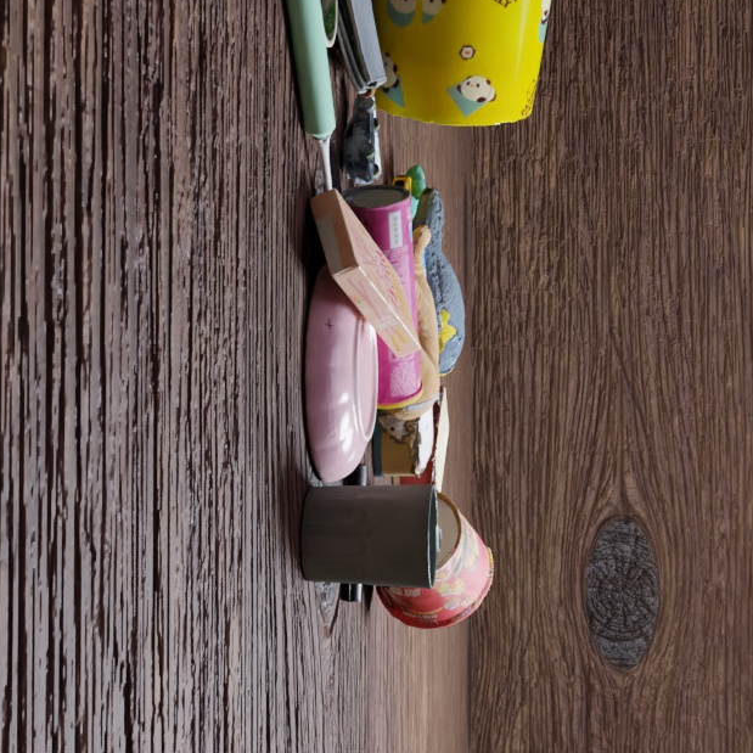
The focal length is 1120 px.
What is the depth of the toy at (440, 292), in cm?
148.1
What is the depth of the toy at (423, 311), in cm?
125.7
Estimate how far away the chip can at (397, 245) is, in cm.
108.7
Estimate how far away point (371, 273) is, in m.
0.94
